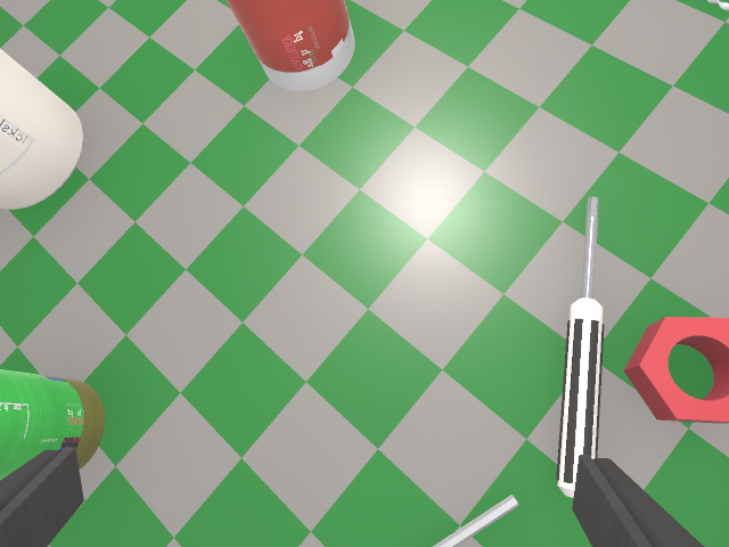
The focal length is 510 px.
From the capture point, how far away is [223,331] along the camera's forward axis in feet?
0.824

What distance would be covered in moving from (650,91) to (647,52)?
0.90 inches

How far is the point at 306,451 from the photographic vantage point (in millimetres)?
227

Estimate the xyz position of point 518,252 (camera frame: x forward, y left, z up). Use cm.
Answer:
(23.7, -7.2, 1.0)

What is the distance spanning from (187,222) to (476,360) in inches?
6.57

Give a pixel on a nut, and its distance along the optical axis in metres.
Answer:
(658, 381), 0.192 metres

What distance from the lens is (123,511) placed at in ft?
0.767

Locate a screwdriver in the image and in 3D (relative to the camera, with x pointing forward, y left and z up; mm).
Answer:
(582, 368), at (205, -88, -38)

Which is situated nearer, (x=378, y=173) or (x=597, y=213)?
(x=597, y=213)

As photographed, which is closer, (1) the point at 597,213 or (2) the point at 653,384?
(2) the point at 653,384

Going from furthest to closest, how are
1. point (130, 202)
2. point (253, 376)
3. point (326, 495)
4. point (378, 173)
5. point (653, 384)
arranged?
1. point (130, 202)
2. point (378, 173)
3. point (253, 376)
4. point (326, 495)
5. point (653, 384)

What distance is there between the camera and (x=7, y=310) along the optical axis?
277mm

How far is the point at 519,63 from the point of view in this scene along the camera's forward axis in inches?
10.48

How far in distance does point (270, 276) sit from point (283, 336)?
0.032m

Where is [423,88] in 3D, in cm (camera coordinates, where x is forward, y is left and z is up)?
(27.2, -3.2, 9.9)

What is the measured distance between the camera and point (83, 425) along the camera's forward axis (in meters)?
0.234

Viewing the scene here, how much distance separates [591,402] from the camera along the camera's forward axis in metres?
0.200

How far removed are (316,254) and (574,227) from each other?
0.407 ft

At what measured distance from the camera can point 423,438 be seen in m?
0.220
